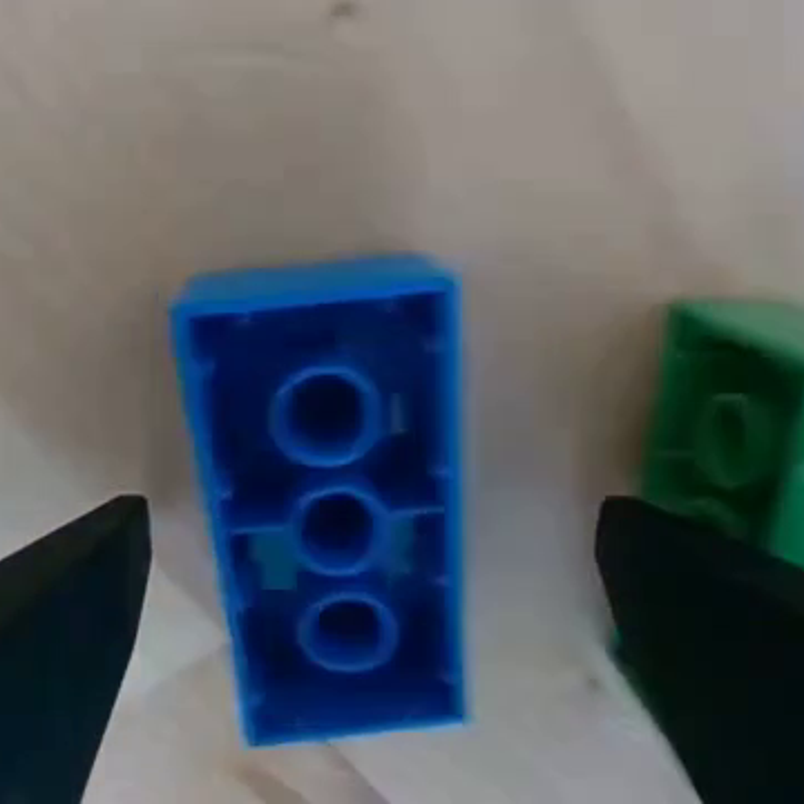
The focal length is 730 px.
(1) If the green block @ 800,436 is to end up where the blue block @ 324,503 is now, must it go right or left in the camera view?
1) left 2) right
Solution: 1)
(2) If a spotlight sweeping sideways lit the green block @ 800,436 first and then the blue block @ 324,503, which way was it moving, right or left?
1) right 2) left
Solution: 2)
